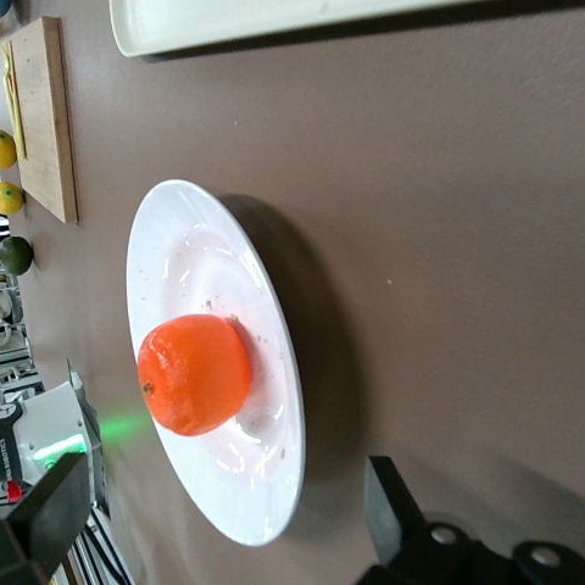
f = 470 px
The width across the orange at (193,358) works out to 6.7 centimetres.
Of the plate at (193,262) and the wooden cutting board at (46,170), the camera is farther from the wooden cutting board.
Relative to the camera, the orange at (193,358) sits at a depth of 26.2 centimetres.
